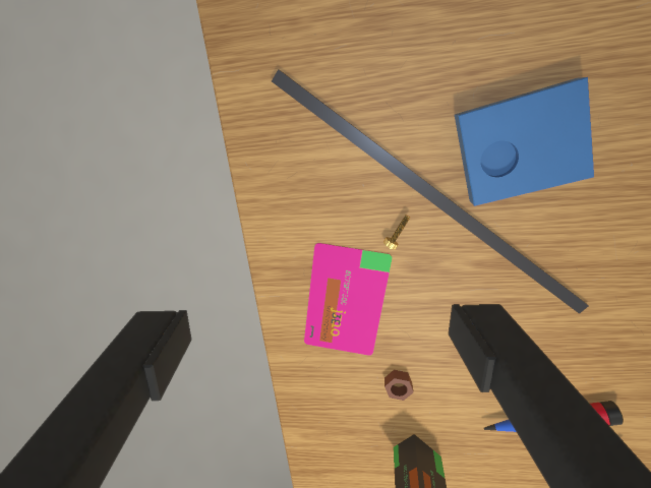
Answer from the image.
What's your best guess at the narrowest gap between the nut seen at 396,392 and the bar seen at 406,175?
approximately 0.113m
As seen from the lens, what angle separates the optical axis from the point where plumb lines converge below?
approximately 23°
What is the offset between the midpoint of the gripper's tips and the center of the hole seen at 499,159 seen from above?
approximately 0.091m
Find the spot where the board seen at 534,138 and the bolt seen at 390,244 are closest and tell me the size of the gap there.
approximately 0.038m
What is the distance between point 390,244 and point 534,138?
approximately 0.101m
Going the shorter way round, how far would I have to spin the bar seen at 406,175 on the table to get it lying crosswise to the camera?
approximately 35°
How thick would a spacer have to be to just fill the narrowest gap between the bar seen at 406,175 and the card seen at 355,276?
approximately 0.045m
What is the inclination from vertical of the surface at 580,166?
approximately 90°
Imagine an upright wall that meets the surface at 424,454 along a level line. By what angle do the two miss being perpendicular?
approximately 90°
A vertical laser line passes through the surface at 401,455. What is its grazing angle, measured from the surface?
approximately 0°
